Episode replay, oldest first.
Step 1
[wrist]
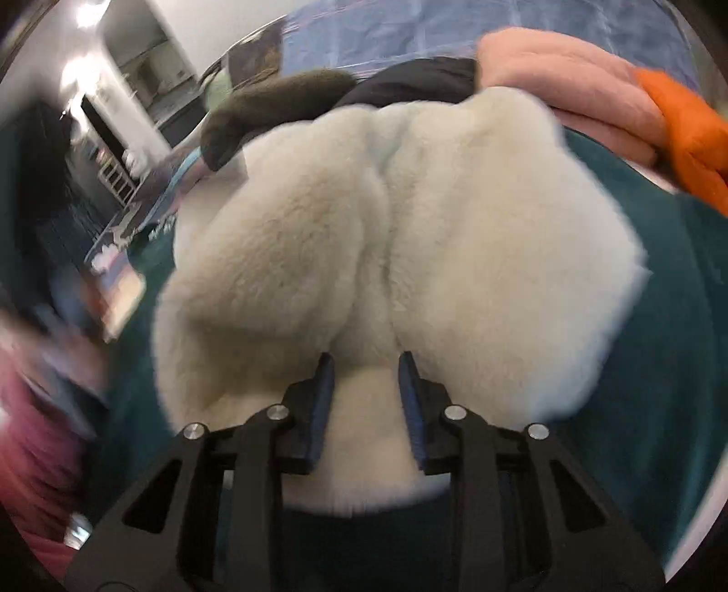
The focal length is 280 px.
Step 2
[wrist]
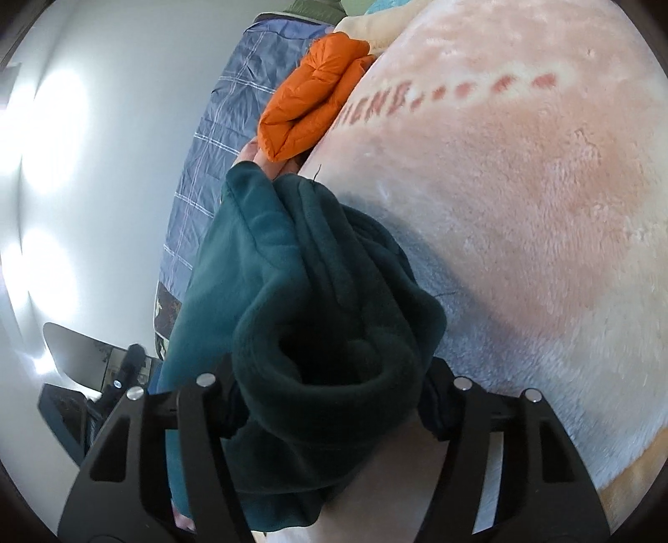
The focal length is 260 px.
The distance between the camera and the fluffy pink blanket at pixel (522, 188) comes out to 80 millimeters.
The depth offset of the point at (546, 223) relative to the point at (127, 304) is -1301 millimeters.
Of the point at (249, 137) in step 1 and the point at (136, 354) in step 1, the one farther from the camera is the point at (249, 137) in step 1.
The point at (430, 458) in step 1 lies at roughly 67 millimeters from the camera.
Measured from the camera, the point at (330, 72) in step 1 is 306 millimeters away.
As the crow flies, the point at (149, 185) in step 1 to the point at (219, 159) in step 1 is 638 millimeters.
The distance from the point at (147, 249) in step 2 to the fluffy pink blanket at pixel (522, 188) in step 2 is 1640 millimeters.
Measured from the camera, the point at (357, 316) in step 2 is 89 millimeters away.
